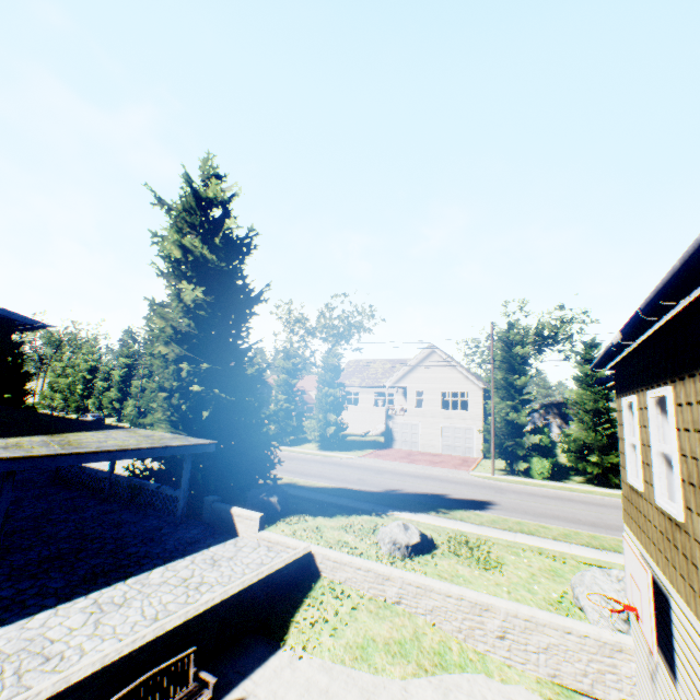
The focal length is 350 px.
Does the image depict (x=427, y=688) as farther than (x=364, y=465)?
No

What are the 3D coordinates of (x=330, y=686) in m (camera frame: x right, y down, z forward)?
(-0.39, 6.81, 7.09)

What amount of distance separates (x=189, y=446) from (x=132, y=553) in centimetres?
354

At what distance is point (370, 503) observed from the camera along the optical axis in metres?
16.8

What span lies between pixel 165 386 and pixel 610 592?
1602 cm

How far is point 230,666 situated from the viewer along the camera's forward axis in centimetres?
746

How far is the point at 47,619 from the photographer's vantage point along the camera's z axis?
23.3ft

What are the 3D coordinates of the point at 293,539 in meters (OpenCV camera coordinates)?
(-1.79, 6.04, 11.13)

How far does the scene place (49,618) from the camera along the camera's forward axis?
714 centimetres

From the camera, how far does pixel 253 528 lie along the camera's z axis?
466 inches

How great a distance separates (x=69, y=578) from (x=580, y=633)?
469 inches

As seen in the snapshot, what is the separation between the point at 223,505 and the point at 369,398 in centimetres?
3381

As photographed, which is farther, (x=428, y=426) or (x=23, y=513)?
(x=428, y=426)

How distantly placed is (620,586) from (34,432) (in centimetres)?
1665

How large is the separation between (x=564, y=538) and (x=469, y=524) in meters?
3.44

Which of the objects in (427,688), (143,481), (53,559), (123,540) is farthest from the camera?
(143,481)

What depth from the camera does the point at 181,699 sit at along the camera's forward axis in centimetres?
658

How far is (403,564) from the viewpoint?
1081cm

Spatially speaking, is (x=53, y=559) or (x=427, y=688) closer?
(x=427, y=688)

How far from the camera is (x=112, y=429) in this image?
12.2m

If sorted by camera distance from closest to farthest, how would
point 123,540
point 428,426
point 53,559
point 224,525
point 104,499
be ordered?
point 53,559, point 123,540, point 224,525, point 104,499, point 428,426

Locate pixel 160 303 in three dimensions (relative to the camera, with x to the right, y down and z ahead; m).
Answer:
(-8.55, -2.09, 15.77)

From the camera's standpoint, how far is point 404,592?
9.16 meters
